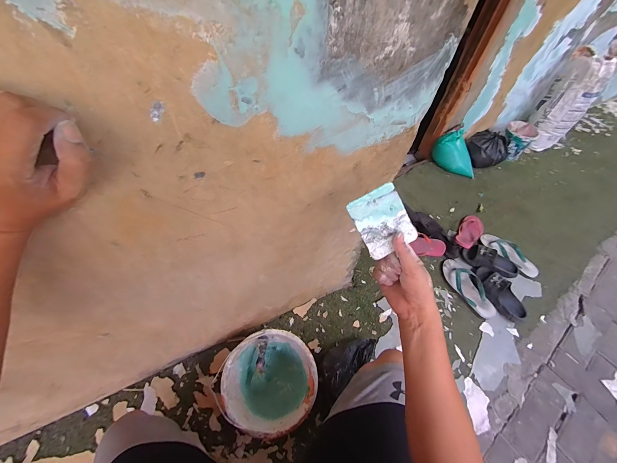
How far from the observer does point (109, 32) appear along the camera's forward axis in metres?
0.21

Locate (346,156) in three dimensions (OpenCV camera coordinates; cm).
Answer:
(6.5, -12.9, 45.6)

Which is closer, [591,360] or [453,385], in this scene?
[453,385]

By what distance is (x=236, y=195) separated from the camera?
0.41 meters

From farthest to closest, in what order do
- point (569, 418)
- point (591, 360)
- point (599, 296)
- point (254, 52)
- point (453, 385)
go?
point (599, 296) > point (591, 360) > point (569, 418) > point (453, 385) > point (254, 52)

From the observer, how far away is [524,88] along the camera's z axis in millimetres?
1527

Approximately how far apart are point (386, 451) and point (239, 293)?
1.555 ft

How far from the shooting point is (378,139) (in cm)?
46.9

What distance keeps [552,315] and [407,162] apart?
3.348ft

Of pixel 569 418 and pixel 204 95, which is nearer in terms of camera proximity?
pixel 204 95

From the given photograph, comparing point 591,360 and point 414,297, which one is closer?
point 414,297

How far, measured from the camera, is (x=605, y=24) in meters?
1.46

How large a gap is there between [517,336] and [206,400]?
3.654ft

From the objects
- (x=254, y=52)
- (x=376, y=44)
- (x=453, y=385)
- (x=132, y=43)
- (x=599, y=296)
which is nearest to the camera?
(x=132, y=43)

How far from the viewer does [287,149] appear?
0.38 meters

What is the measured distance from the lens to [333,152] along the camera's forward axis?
0.43 m

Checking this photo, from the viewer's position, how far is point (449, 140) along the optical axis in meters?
1.42

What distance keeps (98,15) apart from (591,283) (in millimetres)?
1768

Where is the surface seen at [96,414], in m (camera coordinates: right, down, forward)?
(-0.633, 0.547, 0.788)

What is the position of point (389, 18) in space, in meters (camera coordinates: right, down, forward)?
(0.095, -0.249, 0.309)

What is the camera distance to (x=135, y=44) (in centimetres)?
22.3

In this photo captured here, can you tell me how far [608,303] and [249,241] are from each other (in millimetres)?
1543

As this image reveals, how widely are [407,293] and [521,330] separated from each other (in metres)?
0.92
